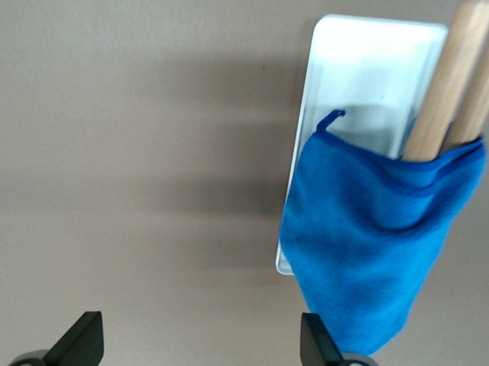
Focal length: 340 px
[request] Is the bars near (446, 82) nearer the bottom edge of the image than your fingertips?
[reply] no
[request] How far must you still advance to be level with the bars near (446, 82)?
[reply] 6mm
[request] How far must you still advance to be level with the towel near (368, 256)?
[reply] 45mm
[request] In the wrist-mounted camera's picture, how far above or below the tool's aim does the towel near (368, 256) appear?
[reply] up 28mm
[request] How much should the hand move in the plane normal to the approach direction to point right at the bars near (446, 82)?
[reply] right 117mm, up 122mm
